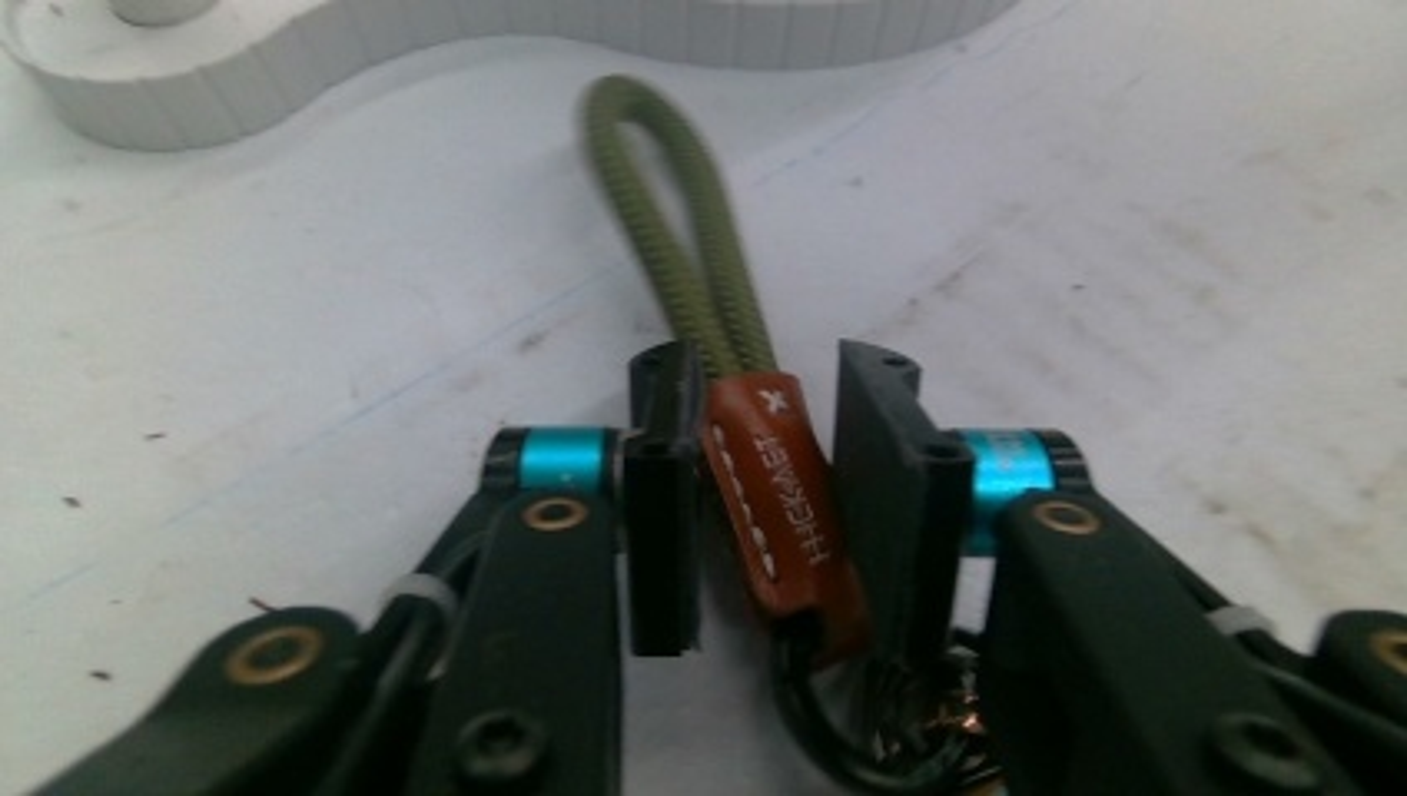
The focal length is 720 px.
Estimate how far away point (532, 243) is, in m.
0.13
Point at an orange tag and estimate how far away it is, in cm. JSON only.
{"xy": [768, 465], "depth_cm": 9.2}
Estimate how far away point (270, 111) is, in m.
0.14
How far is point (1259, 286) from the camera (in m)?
0.14
